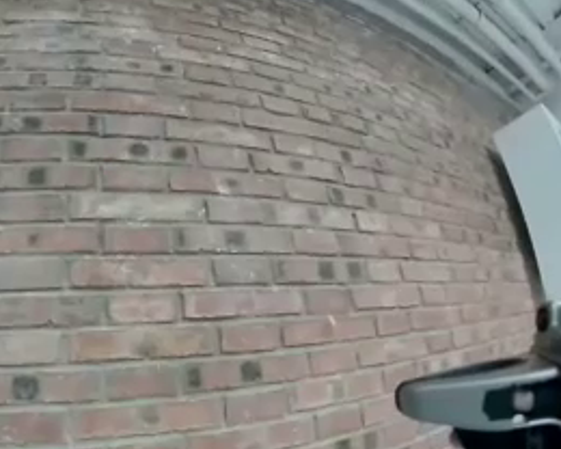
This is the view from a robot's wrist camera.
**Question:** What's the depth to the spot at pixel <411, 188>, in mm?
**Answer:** about 985 mm

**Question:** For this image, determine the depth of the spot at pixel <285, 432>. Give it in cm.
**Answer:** about 50.6 cm

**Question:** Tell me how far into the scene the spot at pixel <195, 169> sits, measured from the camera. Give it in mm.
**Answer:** about 618 mm

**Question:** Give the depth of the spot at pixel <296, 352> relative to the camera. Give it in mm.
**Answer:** about 577 mm

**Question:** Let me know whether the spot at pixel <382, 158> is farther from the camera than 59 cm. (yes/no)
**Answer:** yes

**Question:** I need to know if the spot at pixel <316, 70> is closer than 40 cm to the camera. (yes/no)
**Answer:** no

